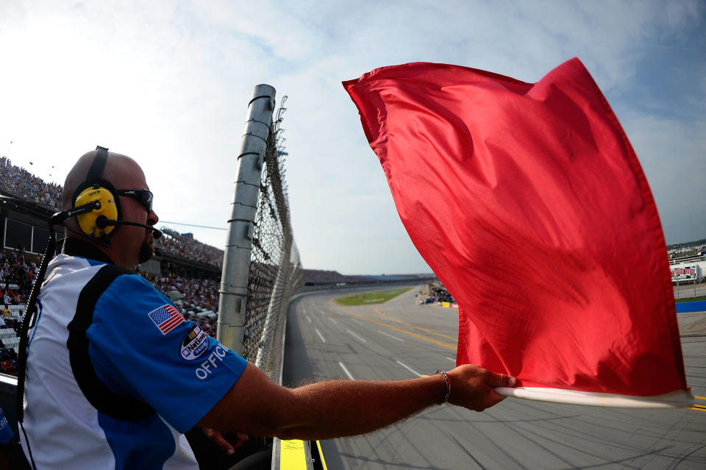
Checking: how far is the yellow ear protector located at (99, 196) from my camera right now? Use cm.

About 85.1 cm.

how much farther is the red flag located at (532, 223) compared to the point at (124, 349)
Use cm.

About 25.2 cm.

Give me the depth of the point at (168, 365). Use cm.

About 67.3 cm.

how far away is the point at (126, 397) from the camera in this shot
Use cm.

About 70.4 cm.

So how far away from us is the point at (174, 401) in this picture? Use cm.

About 66.6 cm.

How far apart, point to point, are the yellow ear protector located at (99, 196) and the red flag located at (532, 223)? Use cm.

About 88.3 cm.

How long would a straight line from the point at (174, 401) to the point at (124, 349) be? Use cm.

About 11.1 cm.

